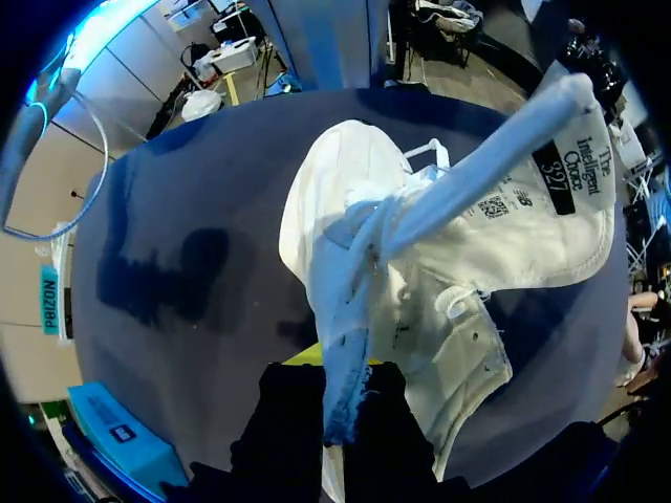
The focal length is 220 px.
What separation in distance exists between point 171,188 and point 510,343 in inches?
21.19

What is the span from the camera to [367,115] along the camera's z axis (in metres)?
0.25

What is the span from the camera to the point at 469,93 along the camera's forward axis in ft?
3.42

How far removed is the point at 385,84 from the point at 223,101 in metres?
1.40

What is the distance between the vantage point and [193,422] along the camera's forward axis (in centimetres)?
22.2

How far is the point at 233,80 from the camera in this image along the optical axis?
54.51 inches

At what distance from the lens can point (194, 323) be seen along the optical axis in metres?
0.24

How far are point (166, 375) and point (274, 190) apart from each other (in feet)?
1.10

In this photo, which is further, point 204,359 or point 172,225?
point 172,225

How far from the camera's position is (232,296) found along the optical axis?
0.24 metres

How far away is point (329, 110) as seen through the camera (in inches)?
10.27

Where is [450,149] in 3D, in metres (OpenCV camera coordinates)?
(0.148, -0.137, 0.230)

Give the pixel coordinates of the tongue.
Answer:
(566,169)

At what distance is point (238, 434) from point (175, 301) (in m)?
0.21

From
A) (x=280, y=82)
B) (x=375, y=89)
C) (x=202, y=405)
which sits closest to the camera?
(x=202, y=405)

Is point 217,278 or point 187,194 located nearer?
point 217,278

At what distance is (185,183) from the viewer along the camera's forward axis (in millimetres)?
281

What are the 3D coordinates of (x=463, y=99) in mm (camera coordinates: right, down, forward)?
(899, -1090, 1041)
